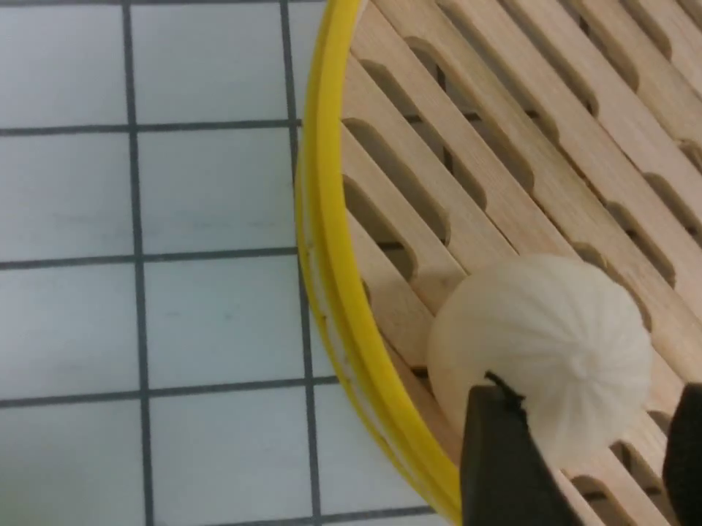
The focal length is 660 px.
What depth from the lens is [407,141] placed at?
18.8 centimetres

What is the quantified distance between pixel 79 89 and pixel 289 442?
130mm

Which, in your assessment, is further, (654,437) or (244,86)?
(244,86)

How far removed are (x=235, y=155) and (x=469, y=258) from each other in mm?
84

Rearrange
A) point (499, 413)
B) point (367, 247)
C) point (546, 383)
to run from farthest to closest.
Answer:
point (367, 247)
point (546, 383)
point (499, 413)

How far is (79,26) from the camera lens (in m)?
0.213

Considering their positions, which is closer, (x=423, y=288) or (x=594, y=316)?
(x=594, y=316)

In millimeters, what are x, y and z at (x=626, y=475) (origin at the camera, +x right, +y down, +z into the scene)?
(77, 59, 186)

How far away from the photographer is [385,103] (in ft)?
0.618

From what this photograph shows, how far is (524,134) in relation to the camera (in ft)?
0.640

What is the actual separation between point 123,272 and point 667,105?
0.569 ft

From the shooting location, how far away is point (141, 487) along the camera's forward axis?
0.639 feet

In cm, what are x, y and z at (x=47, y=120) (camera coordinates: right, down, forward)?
(-9.6, -4.5, 20.8)

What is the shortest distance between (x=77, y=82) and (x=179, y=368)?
9.7cm

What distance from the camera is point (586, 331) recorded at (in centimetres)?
15.2

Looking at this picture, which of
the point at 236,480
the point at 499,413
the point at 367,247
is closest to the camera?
the point at 499,413

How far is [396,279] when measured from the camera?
7.06 inches

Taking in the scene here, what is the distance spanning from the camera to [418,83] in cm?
19.1

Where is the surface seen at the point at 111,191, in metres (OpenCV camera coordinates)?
(-0.075, -0.022, 0.207)

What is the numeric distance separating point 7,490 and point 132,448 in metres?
0.036

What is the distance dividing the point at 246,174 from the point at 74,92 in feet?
0.196

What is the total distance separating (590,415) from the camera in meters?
0.152
